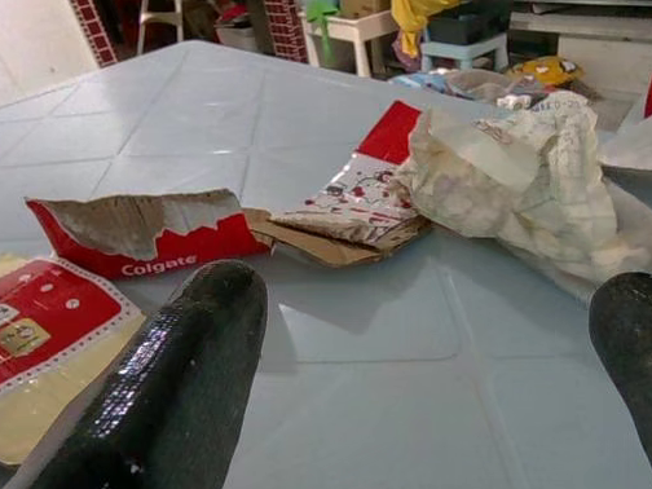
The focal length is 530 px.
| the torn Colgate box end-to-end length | 10.8 centimeters. |
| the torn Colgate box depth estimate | 27.0 centimeters. |
